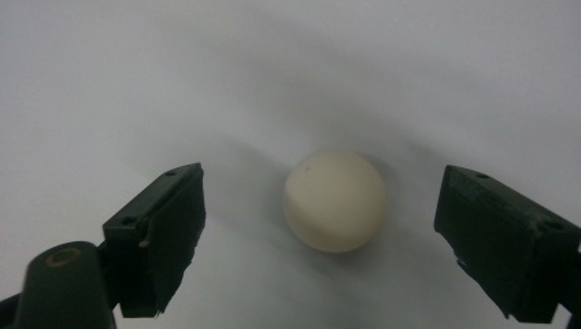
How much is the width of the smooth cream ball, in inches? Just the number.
1.4
